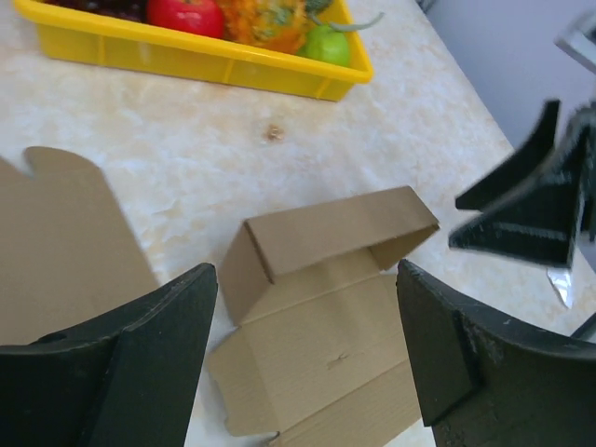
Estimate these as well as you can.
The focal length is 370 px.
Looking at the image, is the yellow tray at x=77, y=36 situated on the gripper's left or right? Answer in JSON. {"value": "left"}
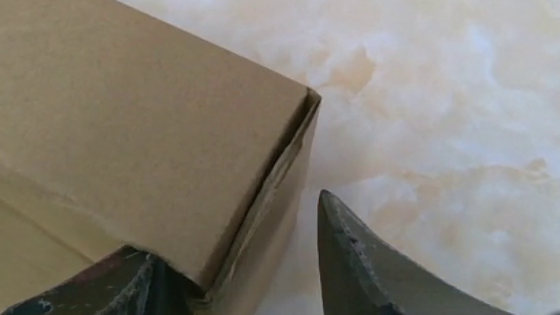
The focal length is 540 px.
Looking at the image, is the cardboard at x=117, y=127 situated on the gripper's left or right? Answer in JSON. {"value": "left"}
